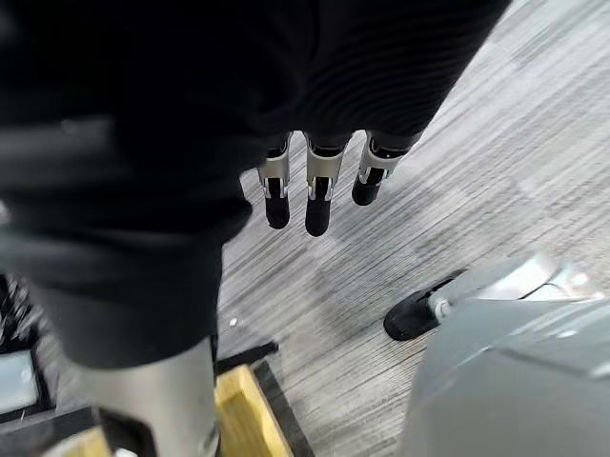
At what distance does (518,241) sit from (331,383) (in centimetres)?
39.7

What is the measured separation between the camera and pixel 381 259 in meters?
0.521

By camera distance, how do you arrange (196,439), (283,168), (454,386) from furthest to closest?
(283,168) > (454,386) > (196,439)

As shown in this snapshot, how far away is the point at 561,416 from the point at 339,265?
19.91 inches

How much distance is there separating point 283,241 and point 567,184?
480 millimetres

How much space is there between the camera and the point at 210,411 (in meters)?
0.069

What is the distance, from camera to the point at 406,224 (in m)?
0.510

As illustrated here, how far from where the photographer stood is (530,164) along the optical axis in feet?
1.466

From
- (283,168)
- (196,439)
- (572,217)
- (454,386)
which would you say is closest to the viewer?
(196,439)

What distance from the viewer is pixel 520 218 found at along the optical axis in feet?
1.457

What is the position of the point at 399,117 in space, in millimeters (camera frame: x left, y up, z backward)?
(-28, 34, -78)

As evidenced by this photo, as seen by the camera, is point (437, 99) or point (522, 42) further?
point (522, 42)

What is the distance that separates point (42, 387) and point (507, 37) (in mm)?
1412

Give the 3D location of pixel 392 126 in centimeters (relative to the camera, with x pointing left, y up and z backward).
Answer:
(-2.7, 3.3, -8.2)

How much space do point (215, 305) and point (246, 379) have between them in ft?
1.647

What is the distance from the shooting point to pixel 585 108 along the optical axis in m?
0.425

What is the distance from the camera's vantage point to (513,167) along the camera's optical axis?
0.456 meters

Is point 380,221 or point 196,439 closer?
point 196,439

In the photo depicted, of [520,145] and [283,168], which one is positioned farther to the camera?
[520,145]

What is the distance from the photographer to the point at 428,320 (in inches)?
18.60

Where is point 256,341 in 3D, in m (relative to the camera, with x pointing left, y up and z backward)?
(0.084, -0.215, -0.608)

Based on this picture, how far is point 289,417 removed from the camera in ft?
1.842

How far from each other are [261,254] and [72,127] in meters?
0.590
